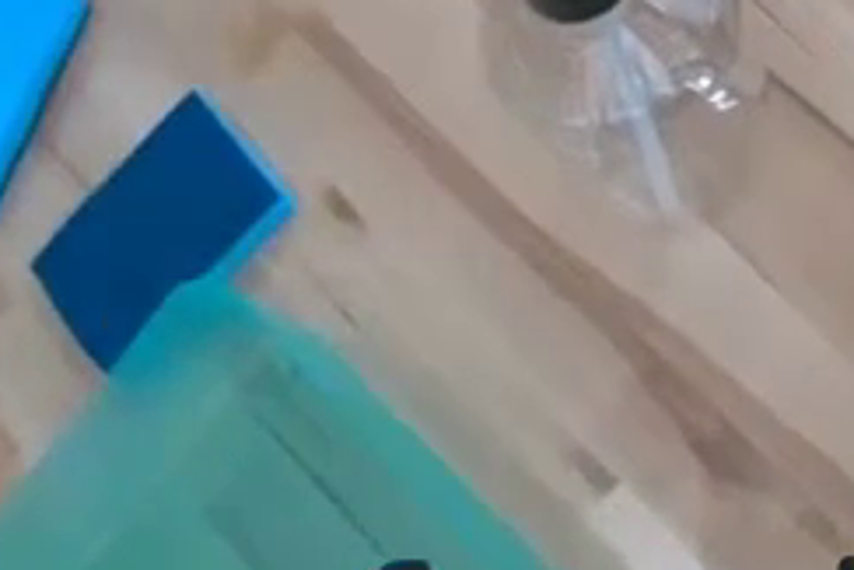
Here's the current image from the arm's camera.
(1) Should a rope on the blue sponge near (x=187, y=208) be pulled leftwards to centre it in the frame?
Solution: No
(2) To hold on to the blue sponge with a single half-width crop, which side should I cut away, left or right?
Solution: Right
